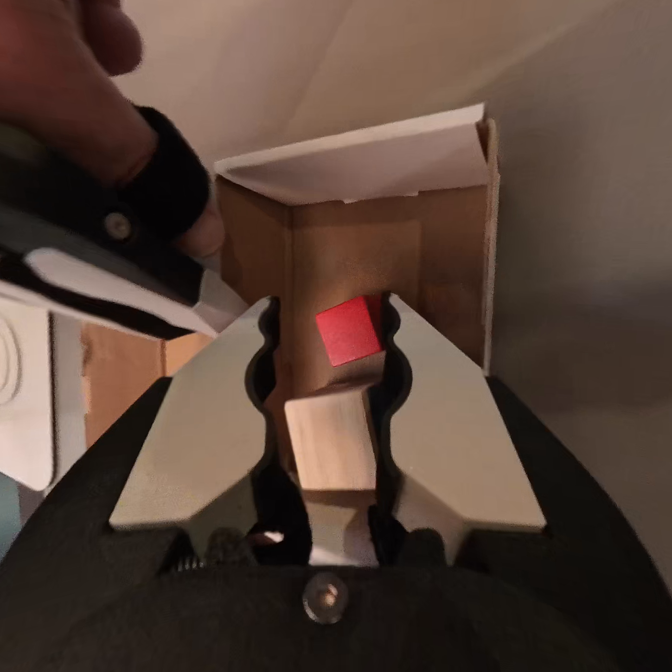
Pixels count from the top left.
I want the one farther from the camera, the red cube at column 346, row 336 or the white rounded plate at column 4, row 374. The white rounded plate.
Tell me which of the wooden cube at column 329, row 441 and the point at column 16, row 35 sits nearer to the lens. The point at column 16, row 35.
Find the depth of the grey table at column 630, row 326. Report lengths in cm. 14.1 centimeters.
